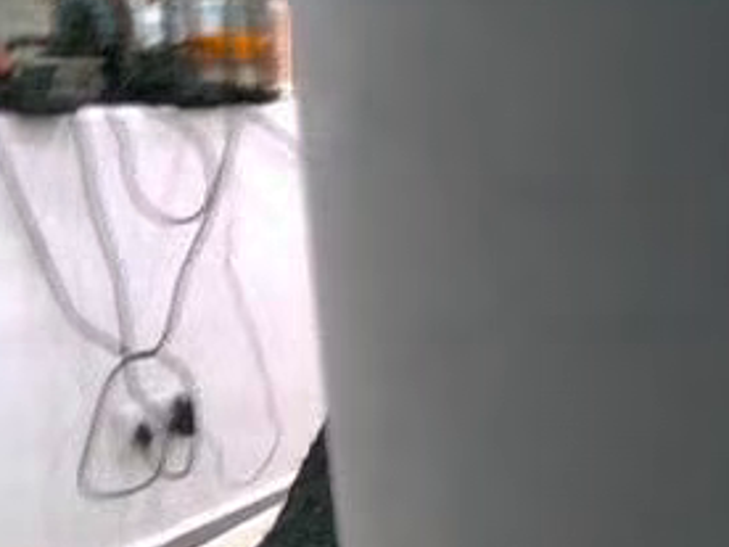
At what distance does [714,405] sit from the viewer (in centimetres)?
5.1

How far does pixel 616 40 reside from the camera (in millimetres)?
49

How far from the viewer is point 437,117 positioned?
0.055 metres

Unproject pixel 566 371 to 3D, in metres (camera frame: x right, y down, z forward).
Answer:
(0.010, 0.005, 0.053)

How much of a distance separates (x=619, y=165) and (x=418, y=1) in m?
0.013

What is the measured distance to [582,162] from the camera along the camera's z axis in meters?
0.051

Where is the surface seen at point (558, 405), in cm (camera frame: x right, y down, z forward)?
(1.0, 0.7, 5.4)

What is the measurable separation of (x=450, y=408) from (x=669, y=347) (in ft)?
0.042

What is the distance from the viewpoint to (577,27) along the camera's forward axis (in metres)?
0.050

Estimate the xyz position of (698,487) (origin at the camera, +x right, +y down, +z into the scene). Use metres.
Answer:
(0.017, 0.011, 0.053)

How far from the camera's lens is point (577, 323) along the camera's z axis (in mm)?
52

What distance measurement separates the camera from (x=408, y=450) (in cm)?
6.0

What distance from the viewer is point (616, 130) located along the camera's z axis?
0.050 metres

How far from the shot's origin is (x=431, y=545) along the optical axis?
60 millimetres
